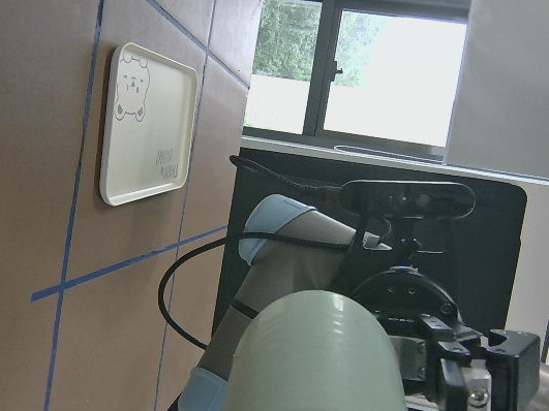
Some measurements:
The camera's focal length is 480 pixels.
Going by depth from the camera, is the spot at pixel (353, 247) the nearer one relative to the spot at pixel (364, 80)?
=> yep
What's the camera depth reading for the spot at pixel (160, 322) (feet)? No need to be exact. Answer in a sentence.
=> It's about 3 ft away.
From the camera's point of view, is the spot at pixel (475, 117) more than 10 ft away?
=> nope
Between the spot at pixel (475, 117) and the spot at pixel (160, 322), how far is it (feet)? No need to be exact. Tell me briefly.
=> About 7 ft.
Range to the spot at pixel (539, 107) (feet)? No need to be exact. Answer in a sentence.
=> Its depth is about 8 ft.
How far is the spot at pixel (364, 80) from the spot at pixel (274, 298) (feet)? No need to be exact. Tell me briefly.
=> Close to 8 ft.
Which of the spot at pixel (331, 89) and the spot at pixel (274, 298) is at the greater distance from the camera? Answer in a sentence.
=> The spot at pixel (331, 89) lies farther out.
